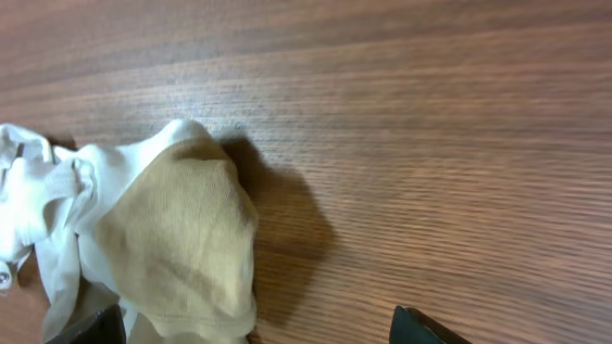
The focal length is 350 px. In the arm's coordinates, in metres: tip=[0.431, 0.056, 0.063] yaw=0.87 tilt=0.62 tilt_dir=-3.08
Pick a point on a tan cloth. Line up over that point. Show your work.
Tan cloth: at (174, 232)
Going straight down, the gripper lands at: (338, 271)
Offset right in the image ≈ -0.063 m
Offset up in the image ≈ 0.017 m
Image right, in the arm's axes = (cos(yaw), sin(yaw)) = (cos(0.87), sin(0.87)) = (0.645, 0.764)
Image up, in the arm's axes = (-sin(yaw), cos(yaw)) = (-0.764, 0.645)
Move = offset right × image right + offset up × image up = -0.063 × (0.645, 0.764) + 0.017 × (-0.764, 0.645) = (-0.054, -0.037) m
Goal = tip + move = (0.431, 0.056) + (-0.054, -0.037) = (0.377, 0.019) m
Length of the move = √((-0.054)² + (-0.037)²) = 0.065 m
Lined up before moving (within 0.02 m)? 0.065 ≥ 0.02, so no
